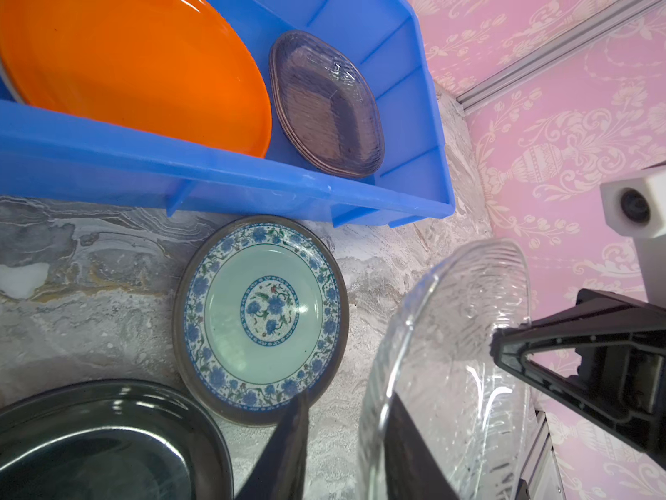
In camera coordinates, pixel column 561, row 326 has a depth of 15.4 cm.
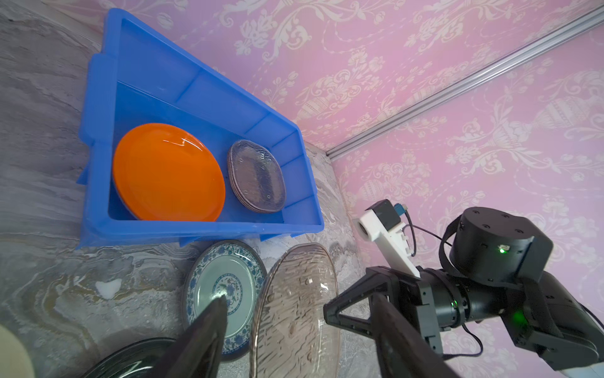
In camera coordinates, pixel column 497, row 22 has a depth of 52.1 cm.
